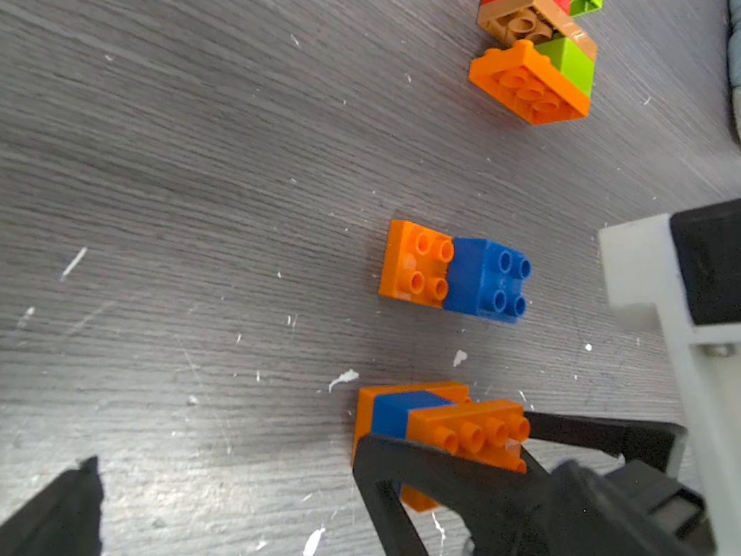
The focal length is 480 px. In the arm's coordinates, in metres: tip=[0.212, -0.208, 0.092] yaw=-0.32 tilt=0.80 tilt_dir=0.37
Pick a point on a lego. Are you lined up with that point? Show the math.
Lego: pixel (416, 248)
Going straight down, the gripper lands at: (169, 394)
Error right in the image ≈ 0.102 m
Error up in the image ≈ 0.042 m
Image right, in the arm's axes = (cos(yaw), sin(yaw)) = (cos(-0.32), sin(-0.32)) = (0.949, -0.315)
Image up, in the arm's axes = (-sin(yaw), cos(yaw)) = (0.315, 0.949)
Move = error right × image right + error up × image up = 0.102 × (0.949, -0.315) + 0.042 × (0.315, 0.949) = (0.110, 0.008) m
New position = tip + move = (0.212, -0.208) + (0.110, 0.008) = (0.322, -0.200) m
Distance to move = √(0.110² + 0.008²) = 0.110 m
Lined up (within 0.02 m)? 0.110 ≥ 0.02, so no
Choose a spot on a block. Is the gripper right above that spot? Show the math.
Block: pixel (522, 80)
Going straight down, the gripper lands at: (169, 394)
Error right in the image ≈ 0.170 m
Error up in the image ≈ 0.117 m
Image right, in the arm's axes = (cos(yaw), sin(yaw)) = (cos(-0.32), sin(-0.32)) = (0.949, -0.315)
Image up, in the arm's axes = (-sin(yaw), cos(yaw)) = (0.315, 0.949)
Move = error right × image right + error up × image up = 0.170 × (0.949, -0.315) + 0.117 × (0.315, 0.949) = (0.198, 0.057) m
New position = tip + move = (0.212, -0.208) + (0.198, 0.057) = (0.410, -0.151) m
Distance to move = √(0.198² + 0.057²) = 0.206 m
Lined up (within 0.02 m)? 0.206 ≥ 0.02, so no
